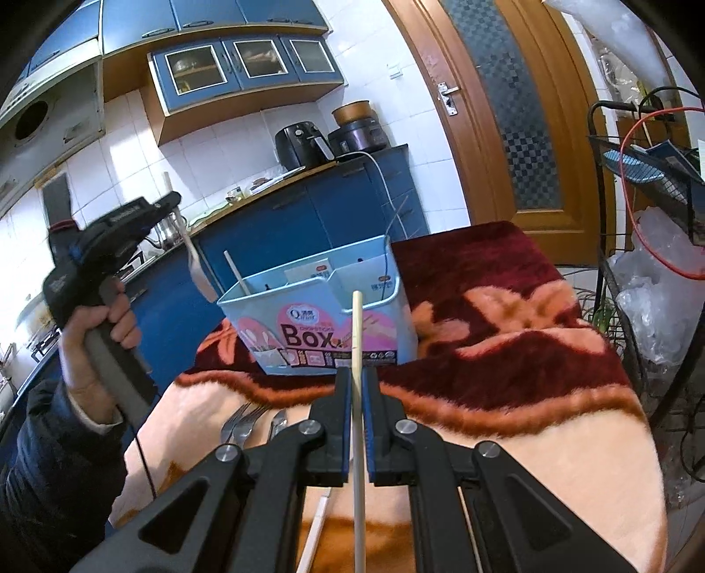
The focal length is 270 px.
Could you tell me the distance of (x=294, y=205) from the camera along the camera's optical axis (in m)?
0.927

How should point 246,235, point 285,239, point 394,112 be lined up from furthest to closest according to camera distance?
point 394,112
point 285,239
point 246,235

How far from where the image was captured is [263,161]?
1.285 m

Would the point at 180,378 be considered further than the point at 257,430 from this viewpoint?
Yes

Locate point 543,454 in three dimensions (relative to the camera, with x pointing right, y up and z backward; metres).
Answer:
(0.120, -0.093, -0.119)

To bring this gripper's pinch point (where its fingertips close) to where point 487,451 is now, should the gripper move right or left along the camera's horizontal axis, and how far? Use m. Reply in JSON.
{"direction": "right", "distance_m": 0.038}

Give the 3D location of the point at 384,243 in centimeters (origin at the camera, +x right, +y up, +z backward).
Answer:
(2.9, 5.8, -24.5)

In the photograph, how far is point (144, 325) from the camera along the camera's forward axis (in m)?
0.609

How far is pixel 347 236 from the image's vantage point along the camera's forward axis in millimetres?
1130

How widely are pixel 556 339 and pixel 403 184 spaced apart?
139.1cm

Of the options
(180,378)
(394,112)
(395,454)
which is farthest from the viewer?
(394,112)

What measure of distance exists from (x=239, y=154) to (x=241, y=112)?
0.810ft

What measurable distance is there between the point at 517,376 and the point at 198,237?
0.833 metres

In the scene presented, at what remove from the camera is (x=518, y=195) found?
42.12 inches

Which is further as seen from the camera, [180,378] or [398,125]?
[398,125]

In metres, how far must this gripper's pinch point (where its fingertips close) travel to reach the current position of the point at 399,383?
0.107

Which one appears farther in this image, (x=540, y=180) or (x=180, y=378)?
(x=540, y=180)

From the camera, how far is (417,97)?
3.590 ft

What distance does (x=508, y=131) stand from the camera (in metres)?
0.899

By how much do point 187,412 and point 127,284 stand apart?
1.721 ft

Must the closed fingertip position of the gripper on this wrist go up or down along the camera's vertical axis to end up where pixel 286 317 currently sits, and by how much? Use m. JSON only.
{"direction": "up", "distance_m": 0.026}

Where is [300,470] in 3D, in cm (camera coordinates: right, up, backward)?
(-1.4, -4.5, -6.3)

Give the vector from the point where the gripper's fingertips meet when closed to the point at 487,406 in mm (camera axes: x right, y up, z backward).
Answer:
(96, -36, -41)

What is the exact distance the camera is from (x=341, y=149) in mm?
1305

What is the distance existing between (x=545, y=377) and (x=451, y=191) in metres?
1.438

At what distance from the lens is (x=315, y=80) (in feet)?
3.597

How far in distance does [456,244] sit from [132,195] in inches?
51.69
